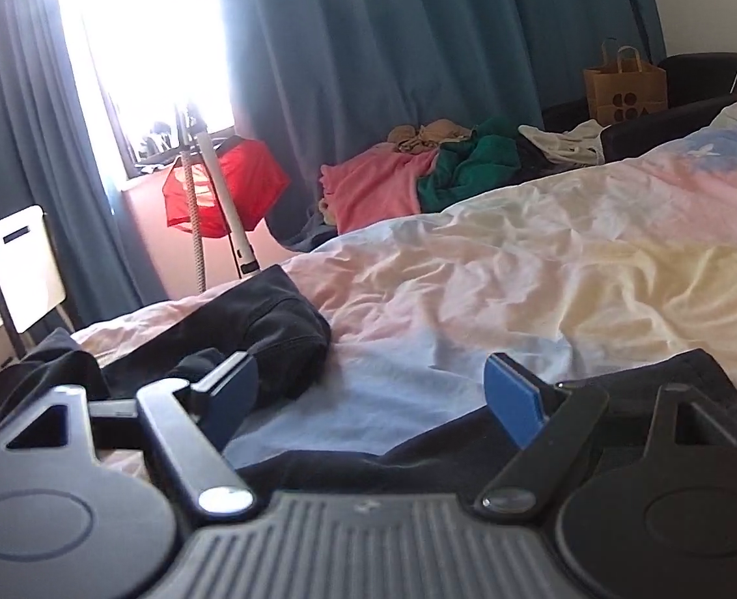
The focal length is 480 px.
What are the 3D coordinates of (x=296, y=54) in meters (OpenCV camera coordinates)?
(-0.274, -0.913, 1.650)

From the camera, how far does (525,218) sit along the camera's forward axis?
726 millimetres

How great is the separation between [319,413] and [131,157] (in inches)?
78.79

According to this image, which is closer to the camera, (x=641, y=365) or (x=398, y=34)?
(x=641, y=365)

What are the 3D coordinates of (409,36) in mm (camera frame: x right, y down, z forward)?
(156, -997, 1663)

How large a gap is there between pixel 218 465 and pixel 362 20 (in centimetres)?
188.3

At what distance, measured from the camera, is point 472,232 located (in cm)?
73.0

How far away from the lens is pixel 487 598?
0.144 ft

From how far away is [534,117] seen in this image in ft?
5.726

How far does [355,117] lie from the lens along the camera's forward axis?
178.5 centimetres

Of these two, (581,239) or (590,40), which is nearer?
(581,239)

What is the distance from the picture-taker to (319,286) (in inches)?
27.91

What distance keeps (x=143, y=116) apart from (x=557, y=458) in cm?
228.7

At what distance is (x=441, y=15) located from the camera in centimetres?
162.3

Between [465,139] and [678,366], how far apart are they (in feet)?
4.087

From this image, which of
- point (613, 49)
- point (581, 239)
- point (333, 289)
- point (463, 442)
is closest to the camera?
point (463, 442)

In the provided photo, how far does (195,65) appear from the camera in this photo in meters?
1.783

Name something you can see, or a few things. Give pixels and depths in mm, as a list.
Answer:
- paper bag (625, 94): 1515 mm
